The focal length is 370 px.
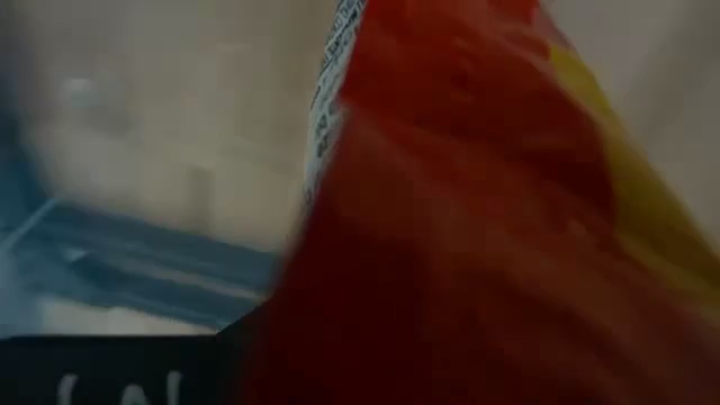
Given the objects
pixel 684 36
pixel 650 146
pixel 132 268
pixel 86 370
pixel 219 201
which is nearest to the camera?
pixel 86 370

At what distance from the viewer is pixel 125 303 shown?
0.896 feet

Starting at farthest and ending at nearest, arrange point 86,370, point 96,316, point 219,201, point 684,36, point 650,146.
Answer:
1. point 96,316
2. point 219,201
3. point 650,146
4. point 684,36
5. point 86,370

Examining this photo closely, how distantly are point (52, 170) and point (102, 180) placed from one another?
0.032 meters

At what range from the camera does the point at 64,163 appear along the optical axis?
22.0 centimetres

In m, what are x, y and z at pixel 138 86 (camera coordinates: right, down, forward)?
(-0.115, -0.062, 0.186)

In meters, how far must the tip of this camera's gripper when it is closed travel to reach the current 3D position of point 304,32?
0.117

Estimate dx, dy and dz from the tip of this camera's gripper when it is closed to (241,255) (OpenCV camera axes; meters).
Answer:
(-0.093, 0.015, 0.139)

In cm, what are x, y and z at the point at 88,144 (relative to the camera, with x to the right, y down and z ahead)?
(-16.0, -3.6, 21.0)

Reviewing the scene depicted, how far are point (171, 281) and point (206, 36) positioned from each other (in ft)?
0.564

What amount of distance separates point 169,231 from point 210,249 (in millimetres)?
30

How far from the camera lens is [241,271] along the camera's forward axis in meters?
0.253

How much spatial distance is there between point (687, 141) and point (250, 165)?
0.741ft

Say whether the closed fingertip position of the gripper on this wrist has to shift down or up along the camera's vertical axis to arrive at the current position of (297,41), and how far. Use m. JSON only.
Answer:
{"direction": "up", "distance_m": 0.095}

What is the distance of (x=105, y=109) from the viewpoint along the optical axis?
196 millimetres

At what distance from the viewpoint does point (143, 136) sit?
203 mm

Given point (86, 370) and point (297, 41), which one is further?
point (297, 41)

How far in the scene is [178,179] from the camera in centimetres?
21.9

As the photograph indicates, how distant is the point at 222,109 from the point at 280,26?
5.4 cm

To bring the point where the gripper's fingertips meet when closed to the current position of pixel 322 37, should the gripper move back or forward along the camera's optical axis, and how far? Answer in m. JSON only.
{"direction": "forward", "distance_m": 0.055}

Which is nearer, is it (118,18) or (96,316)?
(118,18)

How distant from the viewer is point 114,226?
244 millimetres

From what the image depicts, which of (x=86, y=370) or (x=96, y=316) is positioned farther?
(x=96, y=316)

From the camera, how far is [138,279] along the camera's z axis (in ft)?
0.845

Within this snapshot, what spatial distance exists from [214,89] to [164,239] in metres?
0.119

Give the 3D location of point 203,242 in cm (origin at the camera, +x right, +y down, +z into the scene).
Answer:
(-10.8, 2.4, 24.6)

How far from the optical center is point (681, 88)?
0.534ft
